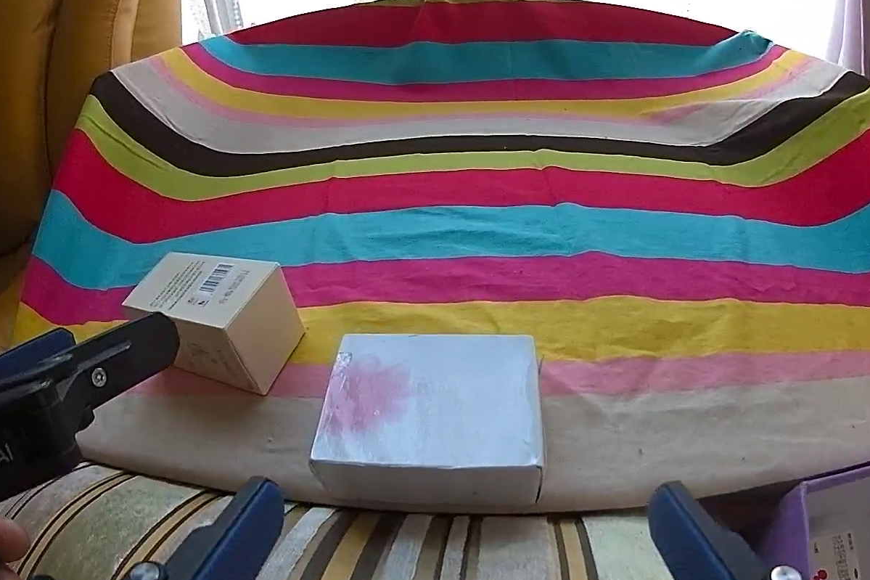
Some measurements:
Prompt: What is the depth value of the white box near 434,421? Give it in centimetres. Format: JSON
Response: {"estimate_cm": 16.9}

Prompt: Give me the width of the white box near 434,421, please. Give it in centimetres. Format: JSON
Response: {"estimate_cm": 8.6}

